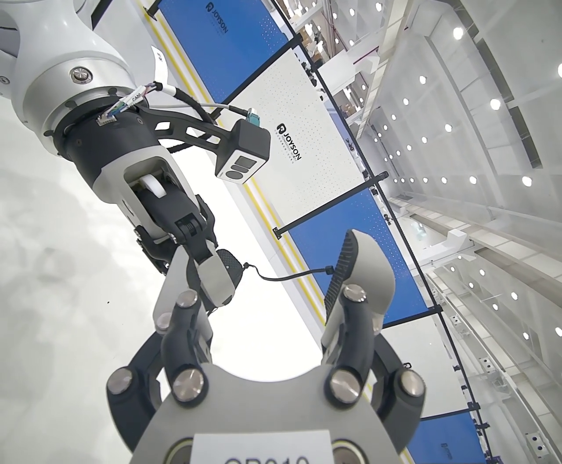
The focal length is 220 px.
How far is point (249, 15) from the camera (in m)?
1.445
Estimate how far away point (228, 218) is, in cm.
57.6
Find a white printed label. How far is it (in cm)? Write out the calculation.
Position in the image: (311, 447)
Opposite edges: (192, 447), (331, 447)
Size in the image = 331 − 192 = 139 px
Actual size ≈ 3.1 cm
Depth = focal length × actual size / size in the image = 220 × 3.1 / 139 = 4.9 cm
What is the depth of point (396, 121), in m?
5.591
